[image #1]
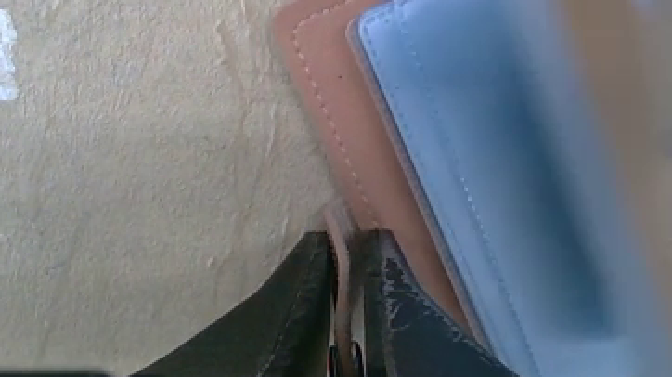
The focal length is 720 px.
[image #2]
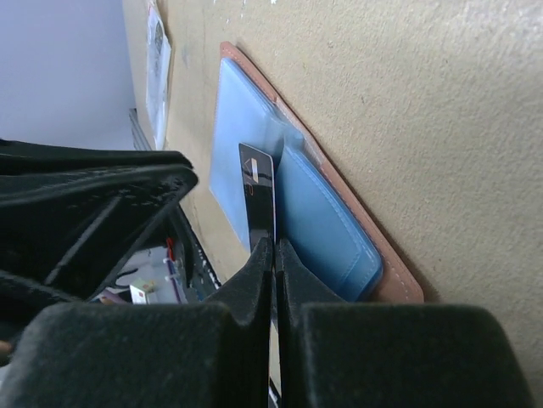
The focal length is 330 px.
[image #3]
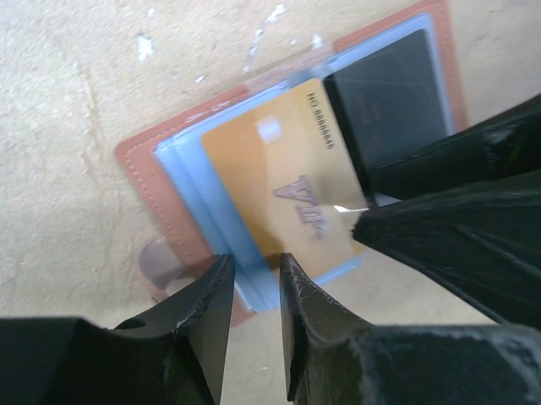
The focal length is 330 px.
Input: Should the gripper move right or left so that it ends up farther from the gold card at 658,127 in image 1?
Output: left
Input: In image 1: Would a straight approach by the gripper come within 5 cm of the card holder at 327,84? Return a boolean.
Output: true
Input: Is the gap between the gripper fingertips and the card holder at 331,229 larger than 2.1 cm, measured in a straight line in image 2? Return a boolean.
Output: true
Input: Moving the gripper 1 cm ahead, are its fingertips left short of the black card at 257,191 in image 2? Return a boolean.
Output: true
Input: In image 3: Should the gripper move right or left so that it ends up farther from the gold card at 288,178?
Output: left
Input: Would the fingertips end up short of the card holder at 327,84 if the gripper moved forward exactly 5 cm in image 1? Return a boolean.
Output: false
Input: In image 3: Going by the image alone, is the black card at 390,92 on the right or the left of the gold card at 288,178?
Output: right
